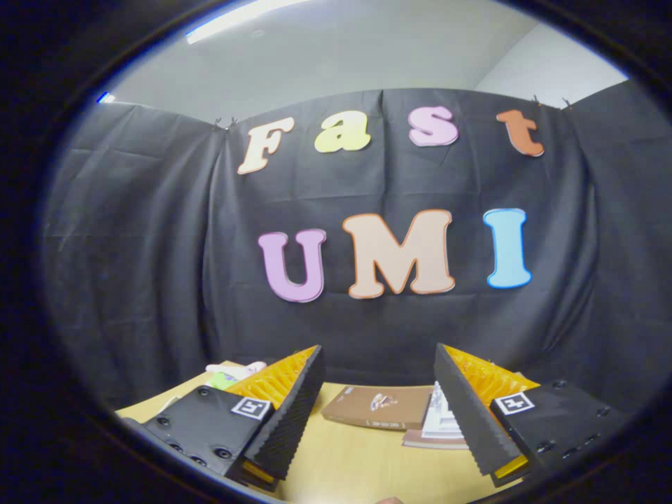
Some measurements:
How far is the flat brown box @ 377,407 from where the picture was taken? 0.462 metres.
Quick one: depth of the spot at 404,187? 0.782 metres.
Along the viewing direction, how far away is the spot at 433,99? 0.743 metres.
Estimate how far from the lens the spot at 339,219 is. 0.865 metres.
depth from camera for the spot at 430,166 0.750 metres.
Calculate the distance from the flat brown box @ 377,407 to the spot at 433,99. 1.336 metres.
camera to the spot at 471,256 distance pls 0.691 metres.
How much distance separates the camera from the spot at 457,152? 0.712 metres.
